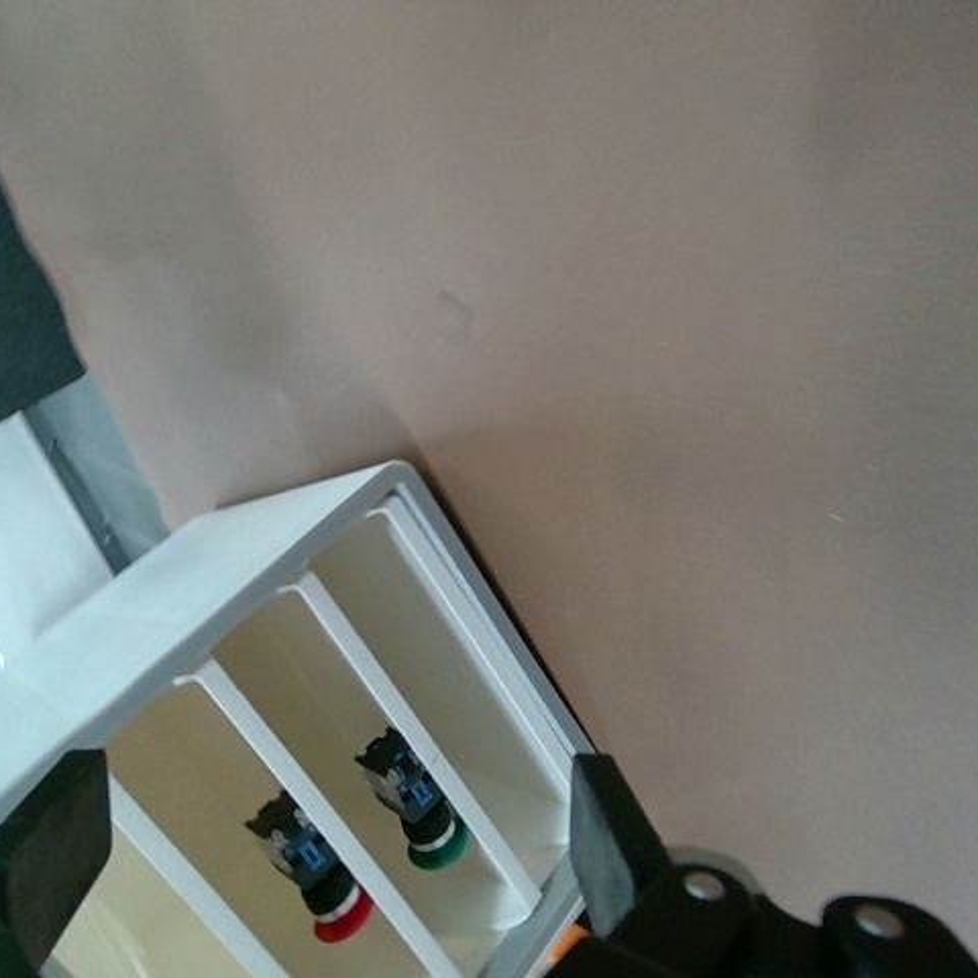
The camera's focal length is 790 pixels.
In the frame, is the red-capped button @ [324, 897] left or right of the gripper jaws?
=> left
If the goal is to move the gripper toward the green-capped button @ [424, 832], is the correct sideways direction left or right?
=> right
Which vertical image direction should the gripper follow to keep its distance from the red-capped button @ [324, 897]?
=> up
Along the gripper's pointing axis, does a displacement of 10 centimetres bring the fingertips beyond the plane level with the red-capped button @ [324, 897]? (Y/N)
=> N
